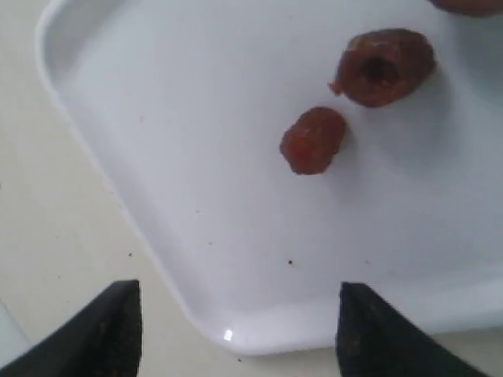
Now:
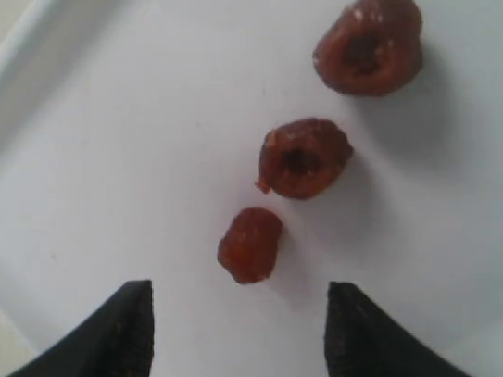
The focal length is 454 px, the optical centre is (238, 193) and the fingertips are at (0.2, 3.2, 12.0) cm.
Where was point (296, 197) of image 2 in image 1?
[366, 104]
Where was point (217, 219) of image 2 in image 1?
[287, 112]
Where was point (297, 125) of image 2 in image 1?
[385, 34]
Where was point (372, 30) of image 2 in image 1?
out of view
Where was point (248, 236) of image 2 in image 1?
[311, 132]
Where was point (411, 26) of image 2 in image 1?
out of view
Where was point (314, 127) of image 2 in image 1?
[401, 38]
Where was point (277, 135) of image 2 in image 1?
[361, 41]
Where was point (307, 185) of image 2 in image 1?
[379, 94]
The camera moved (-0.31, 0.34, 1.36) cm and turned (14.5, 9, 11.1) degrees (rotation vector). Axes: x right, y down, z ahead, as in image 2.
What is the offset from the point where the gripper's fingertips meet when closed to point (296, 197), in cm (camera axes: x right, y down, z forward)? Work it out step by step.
Same point in image 1: (366, 104)
Lens distortion: small, but the point shifts too little to triangulate reliably
Estimated depth ≈ 13.6 cm
Right of the camera = (x - centre x) × depth / focal length = (296 - 238) × 13.6 / 454 = 1.7 cm
Down from the camera = (y - centre y) × depth / focal length = (197 - 193) × 13.6 / 454 = 0.1 cm
Offset = (right, down, depth) - fingertips = (1.7, 0.1, 13.6) - (0.2, 3.2, 12.0) = (1.5, -3.1, 1.6) cm
Between the fingers? no
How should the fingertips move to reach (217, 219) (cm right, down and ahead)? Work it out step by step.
Same point in image 1: (287, 112)
Lens distortion: small
With the camera's turn undone = (287, 112) rotated by (-14.5, -9, -11.1) degrees = (210, 227)
Shift in y = 227 - 219 = 8 px, too small to triangulate
Estimated depth ≈ 16.6 cm
Right of the camera = (x - centre x) × depth / focal length = (217 - 238) × 16.6 / 454 = -0.8 cm
Down from the camera = (y - centre y) × depth / focal length = (219 - 193) × 16.6 / 454 = 1.0 cm
Offset = (right, down, depth) - fingertips = (-0.8, 1.0, 16.6) - (0.2, 3.2, 12.0) = (-1.0, -2.2, 4.6) cm
Between the fingers? no
